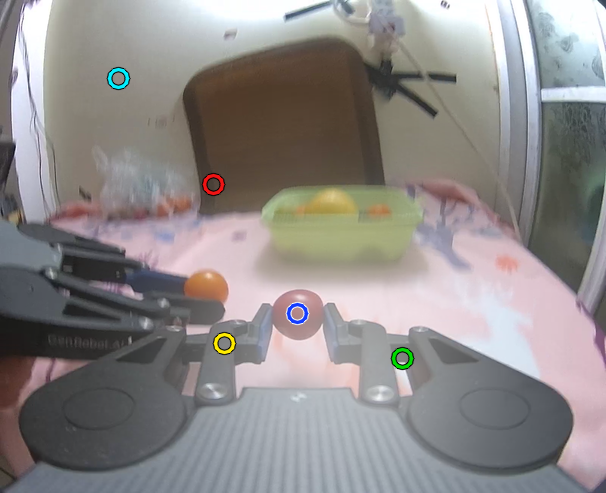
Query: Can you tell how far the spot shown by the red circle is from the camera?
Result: Approximately 60.7 cm
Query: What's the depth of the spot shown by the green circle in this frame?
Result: Approximately 8.8 cm
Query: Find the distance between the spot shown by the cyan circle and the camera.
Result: Approximately 55.8 cm
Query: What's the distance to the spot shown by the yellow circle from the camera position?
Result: Approximately 8.1 cm
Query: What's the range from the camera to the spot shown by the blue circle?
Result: Approximately 12.9 cm
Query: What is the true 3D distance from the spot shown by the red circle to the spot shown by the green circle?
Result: Approximately 58.9 cm
